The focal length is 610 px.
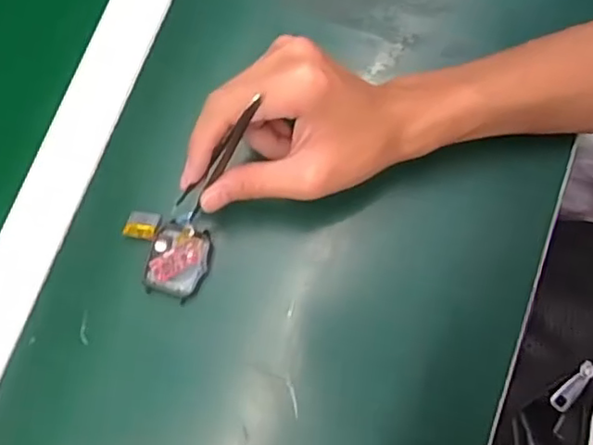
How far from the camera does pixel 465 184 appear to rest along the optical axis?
16.72 inches

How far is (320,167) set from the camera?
13.26 inches

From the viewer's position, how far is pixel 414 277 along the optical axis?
0.42m

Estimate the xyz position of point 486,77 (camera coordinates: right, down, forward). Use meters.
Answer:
(0.114, -0.087, 0.365)

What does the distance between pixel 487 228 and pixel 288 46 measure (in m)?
0.19

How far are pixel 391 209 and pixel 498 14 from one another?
154 millimetres

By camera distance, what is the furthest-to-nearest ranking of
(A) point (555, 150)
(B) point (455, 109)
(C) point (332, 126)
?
(A) point (555, 150), (B) point (455, 109), (C) point (332, 126)

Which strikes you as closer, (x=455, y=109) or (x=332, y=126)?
(x=332, y=126)

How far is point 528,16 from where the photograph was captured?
42.3cm

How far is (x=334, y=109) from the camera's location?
0.33 meters

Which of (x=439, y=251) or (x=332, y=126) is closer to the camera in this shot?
(x=332, y=126)

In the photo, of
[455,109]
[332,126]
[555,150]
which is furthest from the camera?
[555,150]

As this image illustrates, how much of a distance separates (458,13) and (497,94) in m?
0.10

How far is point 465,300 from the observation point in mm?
413

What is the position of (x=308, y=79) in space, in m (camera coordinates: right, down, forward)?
(0.006, -0.073, 0.312)

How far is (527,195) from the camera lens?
1.352ft

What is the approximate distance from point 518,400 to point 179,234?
0.860 ft

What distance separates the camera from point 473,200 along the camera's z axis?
424mm

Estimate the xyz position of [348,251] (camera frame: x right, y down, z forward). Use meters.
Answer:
(0.037, 0.021, 0.434)

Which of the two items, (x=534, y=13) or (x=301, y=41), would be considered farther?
(x=534, y=13)

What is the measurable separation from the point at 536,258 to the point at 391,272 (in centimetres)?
9.7

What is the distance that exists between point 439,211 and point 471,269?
0.148 feet

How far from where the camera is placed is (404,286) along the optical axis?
1.387 ft
